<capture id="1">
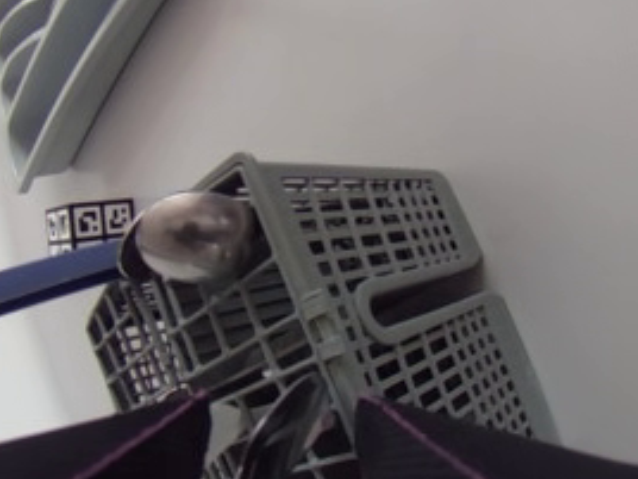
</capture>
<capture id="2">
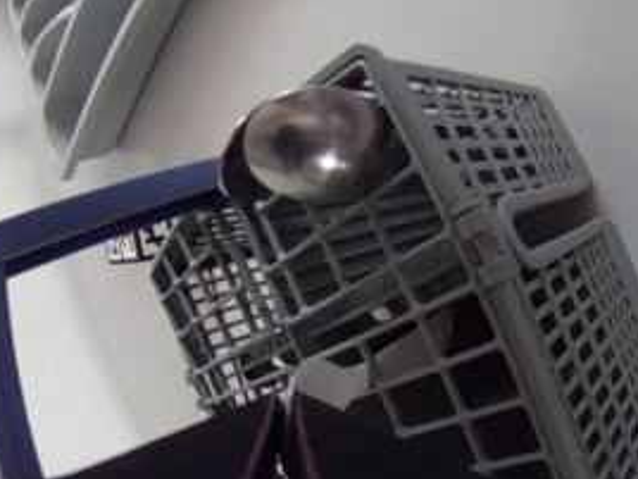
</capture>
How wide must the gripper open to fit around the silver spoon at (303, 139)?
around 36 millimeters

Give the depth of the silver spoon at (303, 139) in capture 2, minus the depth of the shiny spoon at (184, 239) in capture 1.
-31 millimeters

